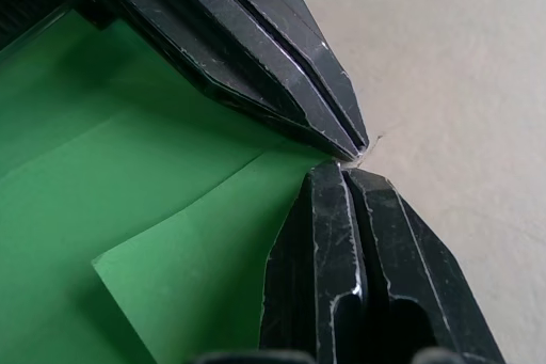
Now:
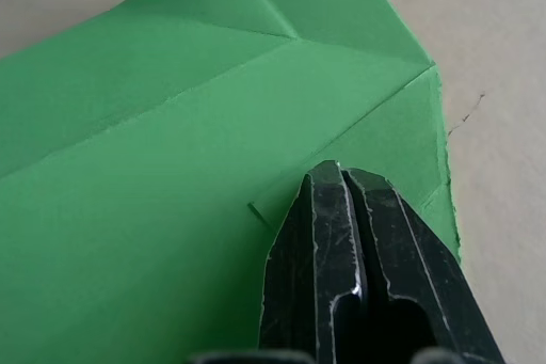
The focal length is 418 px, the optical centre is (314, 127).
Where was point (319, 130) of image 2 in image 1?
[189, 191]
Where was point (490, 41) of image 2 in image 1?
[396, 68]
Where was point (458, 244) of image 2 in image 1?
hidden
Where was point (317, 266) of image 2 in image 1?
on the gripper
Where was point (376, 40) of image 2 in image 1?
hidden
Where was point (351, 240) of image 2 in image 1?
on the gripper
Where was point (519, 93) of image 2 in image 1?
[421, 132]
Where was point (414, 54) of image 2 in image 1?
hidden
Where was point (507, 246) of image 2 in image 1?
hidden
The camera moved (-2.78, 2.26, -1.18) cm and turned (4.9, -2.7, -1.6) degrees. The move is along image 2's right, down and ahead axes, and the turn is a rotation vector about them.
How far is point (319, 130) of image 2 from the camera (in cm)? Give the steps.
In image 1: (189, 191)
Lens distortion: small
Corrected for the turn = (189, 191) rotated by (-4.9, 2.7, 1.6) degrees = (206, 224)
Shift in x = 206 - 319 = -113 px
Pixels from centre = 206 - 314 = -108 px
Depth = (focal length * move right - pixels from centre * move ahead) / shift = (418 * (-2.78) - (-108) * (-1.18)) / (-113) = (-1162.04 - 127.44) / (-113) = -1289.48 / (-113) = 11.4 cm
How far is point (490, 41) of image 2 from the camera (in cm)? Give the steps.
In image 1: (396, 68)
Lens distortion: small
Corrected for the turn = (396, 68) rotated by (-4.9, 2.7, 1.6) degrees = (417, 106)
Shift in x = 417 - 490 = -73 px
Pixels from centre = 417 - 314 = 103 px
Depth = (focal length * move right - pixels from centre * move ahead) / shift = (418 * (-2.78) - 103 * (-1.18)) / (-73) = (-1162.04 - (-121.54)) / (-73) = -1040.5 / (-73) = 14.3 cm
